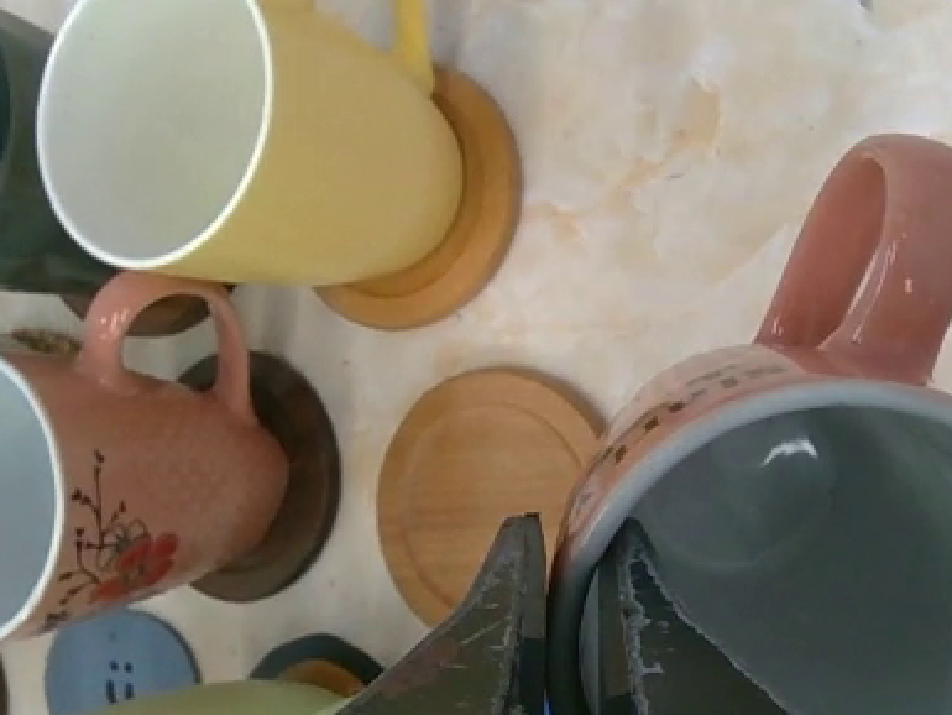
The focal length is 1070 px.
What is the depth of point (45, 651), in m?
0.43
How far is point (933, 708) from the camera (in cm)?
15.2
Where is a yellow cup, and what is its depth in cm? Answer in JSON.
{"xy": [273, 142], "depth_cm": 25.0}
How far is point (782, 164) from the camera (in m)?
0.31
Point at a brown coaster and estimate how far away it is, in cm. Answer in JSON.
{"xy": [416, 295], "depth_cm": 35.1}
